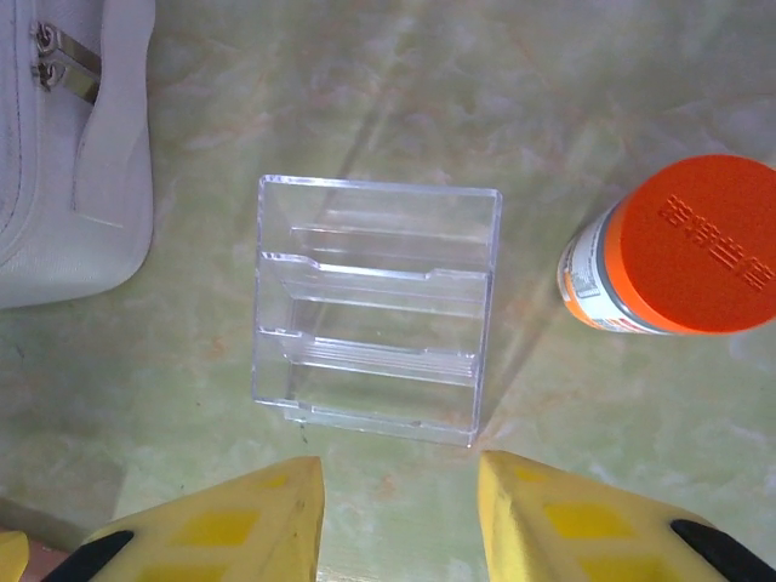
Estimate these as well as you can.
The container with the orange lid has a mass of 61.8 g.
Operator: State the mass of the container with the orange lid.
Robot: Its mass is 61.8 g.
Operator: tcp to the orange-capped bottle at x=673, y=249 along the approach axis, how far
Report lengths in inches. Just the number.
Robot: 2.2
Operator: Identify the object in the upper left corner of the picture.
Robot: It is a white bag or case with metal zipper pulls.
Operator: Please say if the orange-capped bottle at x=673, y=249 is on the left or right of the tool.
Robot: right
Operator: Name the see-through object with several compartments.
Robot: It is a clear plastic organizer or holder.
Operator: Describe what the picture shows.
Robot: Two yellow gripper fingers point toward a clear plastic holder on a greenish marbled surface, with a white zippered bag on the left and an orange-lidded container on the right.
